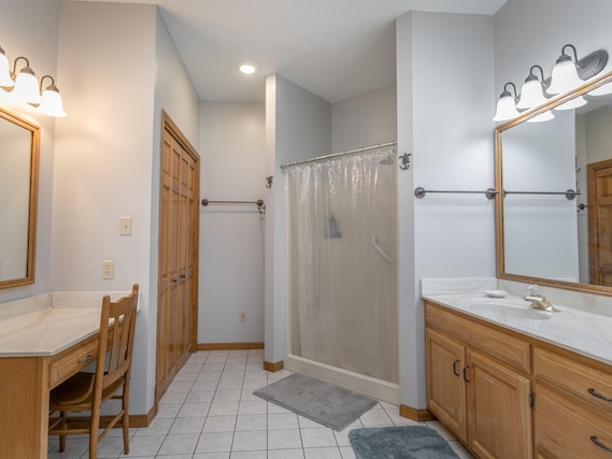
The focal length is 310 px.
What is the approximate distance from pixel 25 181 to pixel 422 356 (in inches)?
105

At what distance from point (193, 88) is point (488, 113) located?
2.71m

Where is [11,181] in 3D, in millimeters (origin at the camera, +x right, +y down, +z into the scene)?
(-1611, -265, 1618)

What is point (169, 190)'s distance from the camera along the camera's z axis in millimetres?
2436

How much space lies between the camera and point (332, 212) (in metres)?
2.68

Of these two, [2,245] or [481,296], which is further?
[481,296]

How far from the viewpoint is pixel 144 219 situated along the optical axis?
6.43 feet

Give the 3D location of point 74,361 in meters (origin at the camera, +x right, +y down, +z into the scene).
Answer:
(-1.03, 0.59, 1.33)

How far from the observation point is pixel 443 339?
1.86 m

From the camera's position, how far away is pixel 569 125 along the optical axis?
5.62 ft

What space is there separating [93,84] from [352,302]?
2.45 meters

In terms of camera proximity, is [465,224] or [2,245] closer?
[2,245]

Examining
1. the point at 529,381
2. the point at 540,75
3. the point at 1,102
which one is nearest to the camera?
the point at 529,381

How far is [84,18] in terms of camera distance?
6.51 feet

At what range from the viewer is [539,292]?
1856 millimetres

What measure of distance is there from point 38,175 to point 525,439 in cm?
279

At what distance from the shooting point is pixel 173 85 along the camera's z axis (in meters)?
2.48

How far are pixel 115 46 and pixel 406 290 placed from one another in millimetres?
2552

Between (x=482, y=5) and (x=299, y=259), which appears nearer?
(x=482, y=5)

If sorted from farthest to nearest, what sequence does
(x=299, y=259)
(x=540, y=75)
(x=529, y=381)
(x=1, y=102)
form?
(x=299, y=259)
(x=540, y=75)
(x=1, y=102)
(x=529, y=381)

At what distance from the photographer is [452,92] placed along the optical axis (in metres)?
2.18

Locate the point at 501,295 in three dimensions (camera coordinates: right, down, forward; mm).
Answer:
(1224, 411, 1977)

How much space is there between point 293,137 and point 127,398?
2.54 metres
